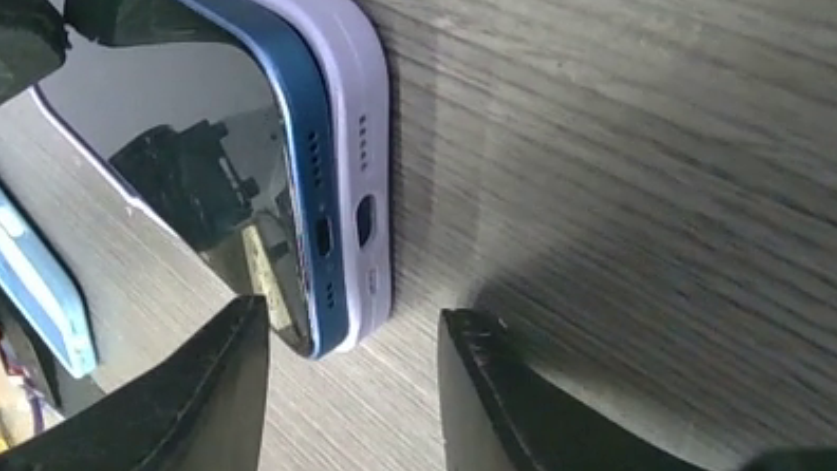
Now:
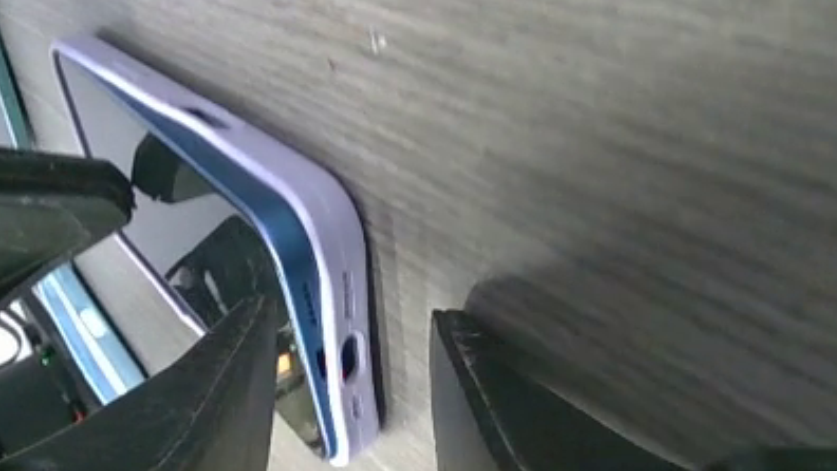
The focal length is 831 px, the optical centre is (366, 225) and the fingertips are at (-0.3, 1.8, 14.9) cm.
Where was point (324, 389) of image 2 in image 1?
[325, 264]
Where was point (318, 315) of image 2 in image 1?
[326, 171]
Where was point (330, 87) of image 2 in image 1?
out of view
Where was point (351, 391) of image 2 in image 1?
[369, 261]
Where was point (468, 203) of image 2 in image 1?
[547, 10]
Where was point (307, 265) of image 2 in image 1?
[321, 103]
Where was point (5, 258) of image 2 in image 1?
out of view
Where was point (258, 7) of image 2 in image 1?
out of view
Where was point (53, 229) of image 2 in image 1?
out of view
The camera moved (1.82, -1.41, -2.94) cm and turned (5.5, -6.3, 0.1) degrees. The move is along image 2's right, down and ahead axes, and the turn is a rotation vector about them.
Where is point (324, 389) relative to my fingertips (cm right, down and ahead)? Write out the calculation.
In image 1: (325, 264)
Lens distortion: small
Corrected for the turn = (325, 264) rotated by (-5.5, 6.3, -0.1) degrees = (417, 345)
Disparity in x = 417 - 324 = 93 px
Pixels from centre = 417 - 366 = 51 px
Depth = (focal length × move right - pixels from centre × move ahead) / disparity = (831 × 1.82 - 51 × (-2.94)) / 93 = (1512.42 - (-149.94)) / 93 = 1662.36 / 93 = 17.9 cm
Right of the camera = (x - centre x) × depth / focal length = (324 - 366) × 17.9 / 831 = -0.9 cm
Down from the camera = (y - centre y) × depth / focal length = (389 - 225) × 17.9 / 831 = 3.5 cm
Offset = (right, down, depth) - fingertips = (-0.9, 3.5, 17.9) - (-0.3, 1.8, 14.9) = (-0.6, 1.7, 3.0) cm
Would closing now pinch that exact spot? no
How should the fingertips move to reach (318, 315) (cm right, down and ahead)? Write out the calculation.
In image 1: (326, 171)
Lens distortion: small
Corrected for the turn = (326, 171) rotated by (-5.5, 6.3, -0.1) degrees = (418, 251)
Disparity in x = 418 - 318 = 100 px
Pixels from centre = 418 - 366 = 52 px
Depth = (focal length × move right - pixels from centre × move ahead) / disparity = (831 × 1.82 - 52 × (-2.94)) / 100 = (1512.42 - (-152.88)) / 100 = 1665.3 / 100 = 16.7 cm
Right of the camera = (x - centre x) × depth / focal length = (318 - 366) × 16.7 / 831 = -1.0 cm
Down from the camera = (y - centre y) × depth / focal length = (315 - 225) × 16.7 / 831 = 1.8 cm
Offset = (right, down, depth) - fingertips = (-1.0, 1.8, 16.7) - (-0.3, 1.8, 14.9) = (-0.7, 0.0, 1.8) cm
Would closing now pinch that exact spot? maybe
